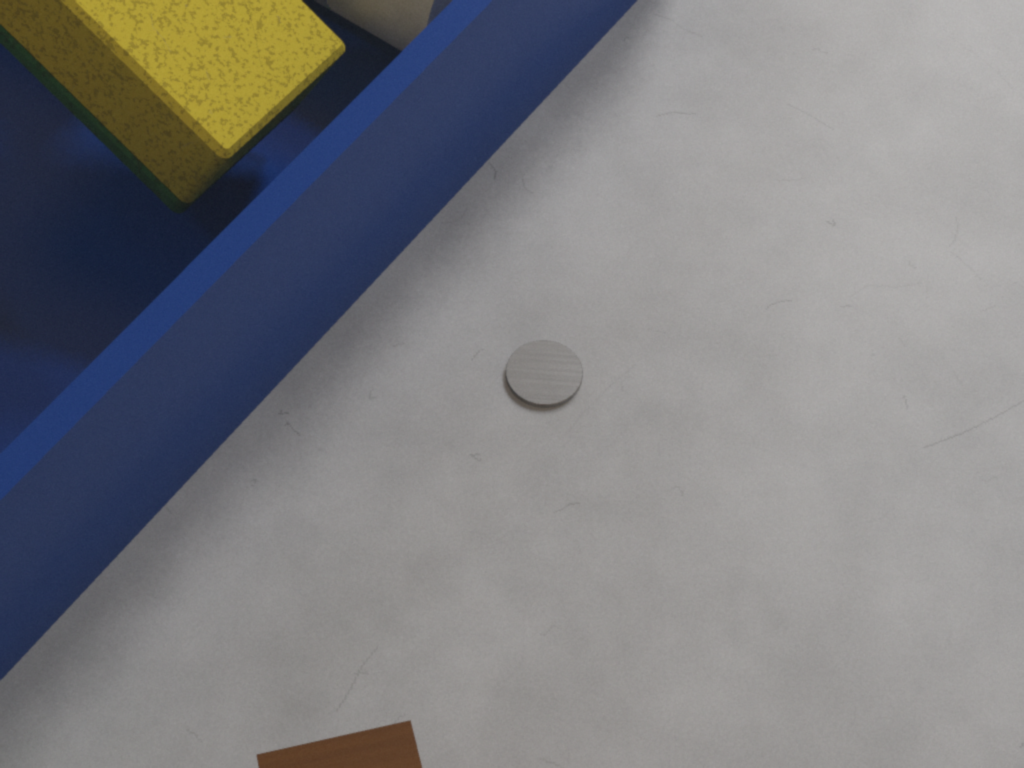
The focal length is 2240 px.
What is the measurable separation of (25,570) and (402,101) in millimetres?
168

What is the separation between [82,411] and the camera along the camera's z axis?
0.575m

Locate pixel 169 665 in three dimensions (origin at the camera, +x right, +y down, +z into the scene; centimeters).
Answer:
(-9.4, 7.8, 61.9)

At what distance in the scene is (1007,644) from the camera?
629 mm

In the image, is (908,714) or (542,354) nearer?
(908,714)

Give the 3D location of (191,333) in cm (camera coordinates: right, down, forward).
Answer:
(-8.6, -1.4, 60.1)

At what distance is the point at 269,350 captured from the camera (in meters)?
0.651

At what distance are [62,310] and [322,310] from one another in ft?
0.262

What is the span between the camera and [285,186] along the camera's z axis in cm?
61.5

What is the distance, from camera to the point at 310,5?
0.745m

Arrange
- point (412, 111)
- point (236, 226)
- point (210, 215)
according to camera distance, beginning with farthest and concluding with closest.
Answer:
point (210, 215)
point (412, 111)
point (236, 226)

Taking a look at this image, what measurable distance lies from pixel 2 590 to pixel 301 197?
13.2 cm

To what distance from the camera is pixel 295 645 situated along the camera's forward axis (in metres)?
0.623

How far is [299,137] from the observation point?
716 millimetres

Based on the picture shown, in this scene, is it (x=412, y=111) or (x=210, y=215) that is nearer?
(x=412, y=111)

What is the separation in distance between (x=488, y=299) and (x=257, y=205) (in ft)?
0.331

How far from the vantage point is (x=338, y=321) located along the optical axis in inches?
26.84

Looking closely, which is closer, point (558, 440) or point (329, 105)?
point (558, 440)

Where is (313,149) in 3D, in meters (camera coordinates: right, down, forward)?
(-0.055, -0.065, 0.622)

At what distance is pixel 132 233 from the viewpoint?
27.31 inches

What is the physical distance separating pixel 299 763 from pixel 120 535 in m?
0.104

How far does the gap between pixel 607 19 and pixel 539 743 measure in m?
0.255

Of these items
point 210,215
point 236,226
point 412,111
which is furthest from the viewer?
point 210,215
